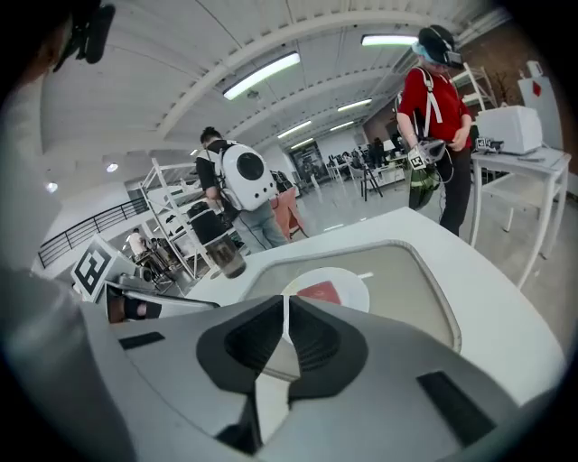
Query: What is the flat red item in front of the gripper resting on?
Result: The flat red item is resting on a round white plate.
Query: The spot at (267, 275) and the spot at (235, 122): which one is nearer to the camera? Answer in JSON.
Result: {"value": "spot at (267, 275)"}
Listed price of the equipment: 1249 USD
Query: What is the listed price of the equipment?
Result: The listed price of the equipment is 1249 USD.
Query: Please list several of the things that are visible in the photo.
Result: Gripper, tray, plate, table, shelves, people, ceiling lights
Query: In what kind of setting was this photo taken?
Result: The photo was taken in a large indoor workspace with a white ceiling and strip lighting.
